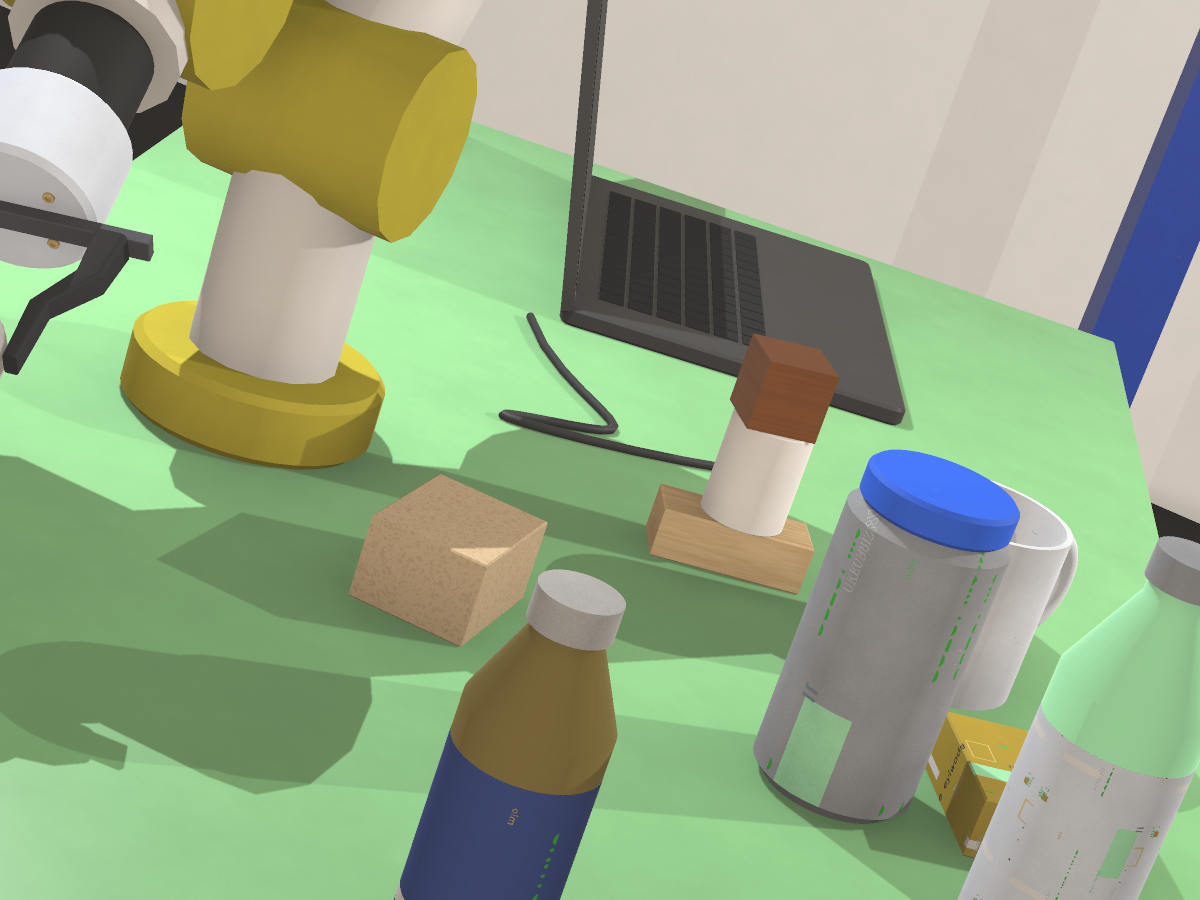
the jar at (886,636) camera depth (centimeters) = 102.0
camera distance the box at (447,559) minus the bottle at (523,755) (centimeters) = 28.1
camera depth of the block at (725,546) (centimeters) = 125.6
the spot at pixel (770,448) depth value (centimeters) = 123.3
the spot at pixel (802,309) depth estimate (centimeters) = 170.1
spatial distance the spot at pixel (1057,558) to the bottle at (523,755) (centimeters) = 45.4
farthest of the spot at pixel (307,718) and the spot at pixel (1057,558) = spot at pixel (1057,558)
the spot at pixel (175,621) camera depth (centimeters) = 103.6
